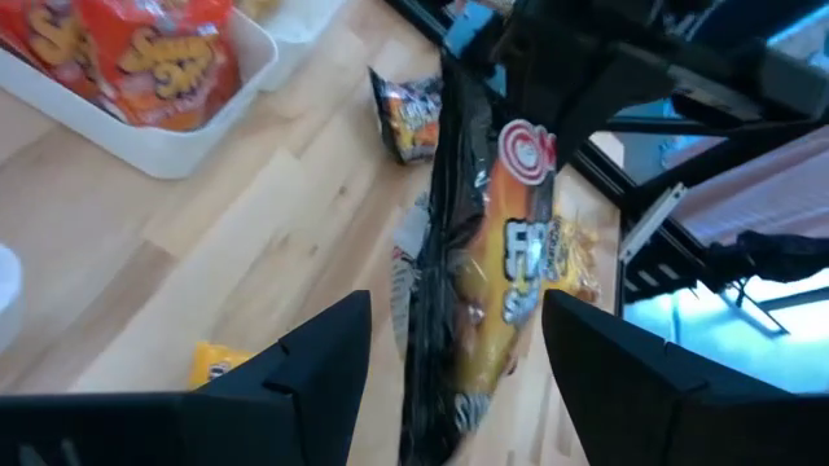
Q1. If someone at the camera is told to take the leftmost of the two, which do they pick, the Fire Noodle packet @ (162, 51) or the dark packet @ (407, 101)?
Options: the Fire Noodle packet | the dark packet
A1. the Fire Noodle packet

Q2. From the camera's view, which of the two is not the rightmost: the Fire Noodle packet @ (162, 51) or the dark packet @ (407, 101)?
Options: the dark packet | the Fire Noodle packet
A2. the Fire Noodle packet

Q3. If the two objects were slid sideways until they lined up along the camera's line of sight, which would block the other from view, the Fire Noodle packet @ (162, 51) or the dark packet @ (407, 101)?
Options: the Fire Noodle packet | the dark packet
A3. the Fire Noodle packet

